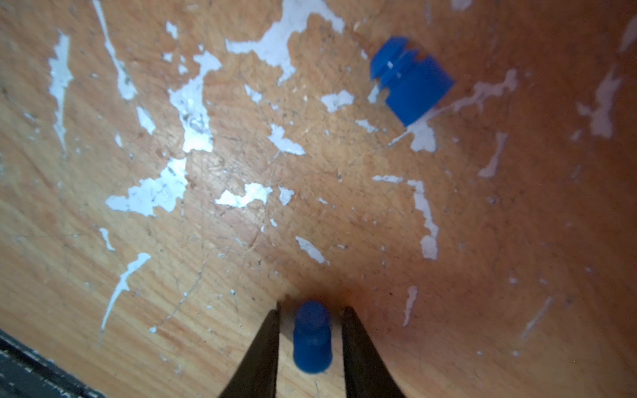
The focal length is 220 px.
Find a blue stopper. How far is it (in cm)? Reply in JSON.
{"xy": [313, 332], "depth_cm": 8.5}
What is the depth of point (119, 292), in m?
0.101
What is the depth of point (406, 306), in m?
0.094
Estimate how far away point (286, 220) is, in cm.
8.7
